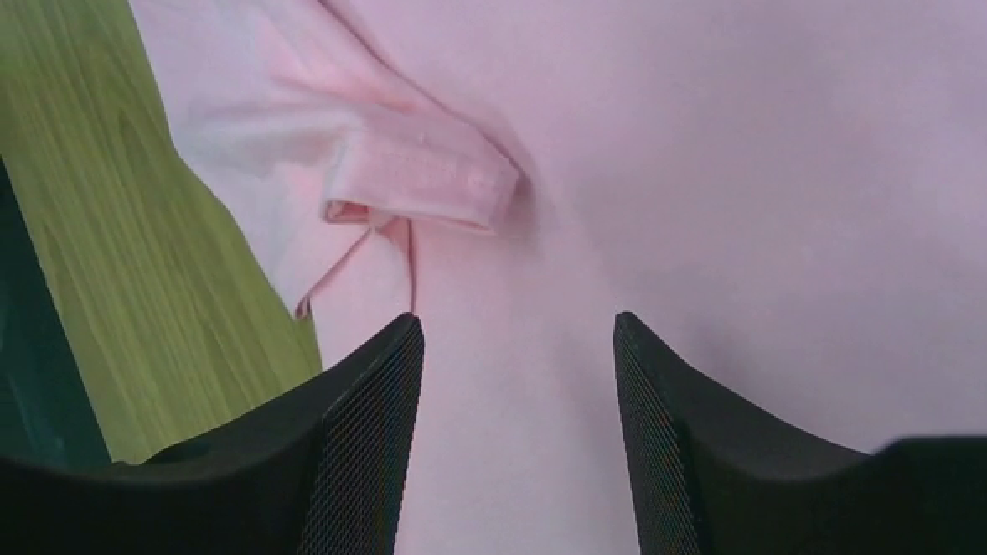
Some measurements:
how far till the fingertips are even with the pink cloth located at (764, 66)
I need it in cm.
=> Approximately 7.2 cm.
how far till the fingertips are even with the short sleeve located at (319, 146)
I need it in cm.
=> Approximately 11.4 cm.
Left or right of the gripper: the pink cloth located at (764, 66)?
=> Right.
